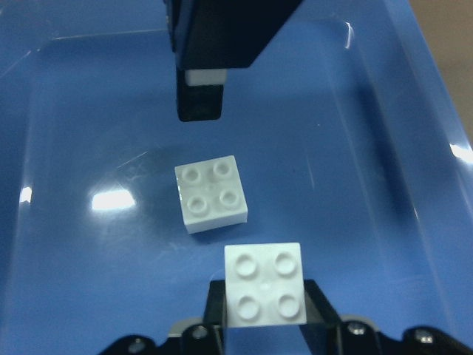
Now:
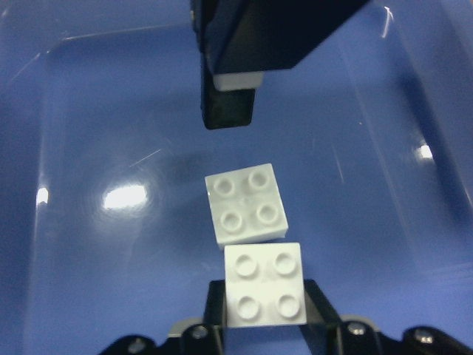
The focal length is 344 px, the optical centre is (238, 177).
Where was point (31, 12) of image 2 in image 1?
[24, 13]
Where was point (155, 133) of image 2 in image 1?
[134, 127]
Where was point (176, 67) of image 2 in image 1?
[156, 69]
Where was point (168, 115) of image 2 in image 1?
[147, 111]
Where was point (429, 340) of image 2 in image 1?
on the gripper
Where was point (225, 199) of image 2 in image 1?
[192, 186]
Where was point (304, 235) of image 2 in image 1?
[262, 221]
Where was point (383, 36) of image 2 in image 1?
[343, 50]
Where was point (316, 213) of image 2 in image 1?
[275, 202]
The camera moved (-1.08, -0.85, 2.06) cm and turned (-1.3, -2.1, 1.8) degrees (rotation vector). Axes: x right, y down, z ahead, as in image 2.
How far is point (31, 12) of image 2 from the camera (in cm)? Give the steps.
Match in image 1: (24, 13)
Lens distortion: small
Corrected for the turn = (24, 13) rotated by (1.3, 2.1, -1.8) degrees = (34, 14)
Shift in x = 34 - 31 = 3 px, too small to triangulate
Depth by eye: about 19.5 cm
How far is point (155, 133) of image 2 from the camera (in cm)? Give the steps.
Match in image 1: (134, 127)
Lens distortion: small
Corrected for the turn = (134, 127) rotated by (1.3, 2.1, -1.8) degrees = (146, 123)
Shift in y = 123 - 133 = -10 px
Pixels from centre = 123 - 177 = -54 px
Depth = (focal length * move down - pixels from centre * move ahead) / shift = (344 * (-0.85) - (-54) * 2.06) / (-10) = (-292.4 - (-111.24)) / (-10) = -181.16 / (-10) = 18.1 cm
